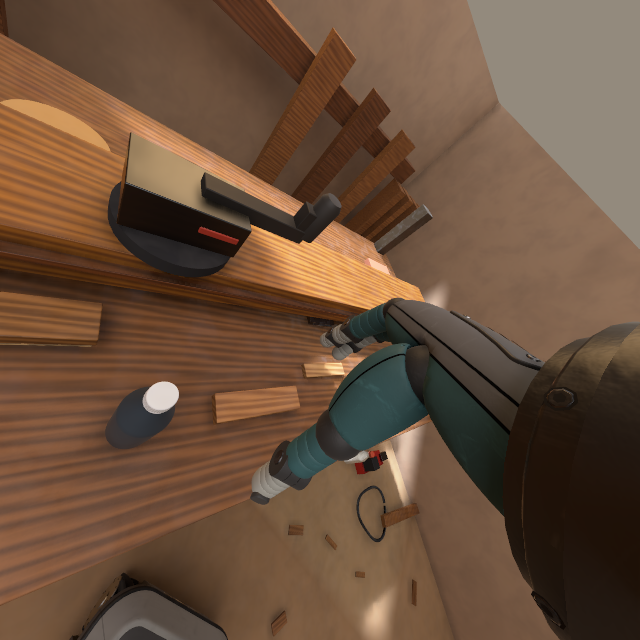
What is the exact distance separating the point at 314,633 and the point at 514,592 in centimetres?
114.3

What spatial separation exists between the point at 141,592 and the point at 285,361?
799mm

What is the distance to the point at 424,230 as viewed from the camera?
1.958 meters

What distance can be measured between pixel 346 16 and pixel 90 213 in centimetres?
157.3

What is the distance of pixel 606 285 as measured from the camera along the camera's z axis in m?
1.233

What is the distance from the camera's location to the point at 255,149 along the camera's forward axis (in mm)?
1571

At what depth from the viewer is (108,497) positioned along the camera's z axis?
30.5 centimetres

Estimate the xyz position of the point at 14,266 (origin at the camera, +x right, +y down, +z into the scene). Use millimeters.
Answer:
(-399, -70, 320)

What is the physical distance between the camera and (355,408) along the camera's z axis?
79mm

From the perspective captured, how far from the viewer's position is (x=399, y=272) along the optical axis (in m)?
2.078

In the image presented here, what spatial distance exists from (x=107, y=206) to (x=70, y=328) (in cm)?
18.0

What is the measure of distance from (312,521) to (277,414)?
115.5 centimetres

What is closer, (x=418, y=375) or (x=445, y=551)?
(x=418, y=375)

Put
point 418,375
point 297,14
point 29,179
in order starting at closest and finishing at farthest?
point 418,375, point 29,179, point 297,14

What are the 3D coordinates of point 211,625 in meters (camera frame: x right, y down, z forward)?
(-0.333, 0.938, 0.754)

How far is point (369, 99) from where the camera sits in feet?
3.933

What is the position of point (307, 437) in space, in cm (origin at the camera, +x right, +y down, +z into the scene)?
(-0.5, 4.5, 9.4)

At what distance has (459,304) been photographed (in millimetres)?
1714

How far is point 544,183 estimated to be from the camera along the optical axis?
1.451 m

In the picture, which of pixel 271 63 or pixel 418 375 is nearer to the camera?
pixel 418 375

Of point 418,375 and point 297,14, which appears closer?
point 418,375

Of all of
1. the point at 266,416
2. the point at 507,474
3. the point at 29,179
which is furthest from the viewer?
the point at 266,416

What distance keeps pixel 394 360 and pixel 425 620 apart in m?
2.326
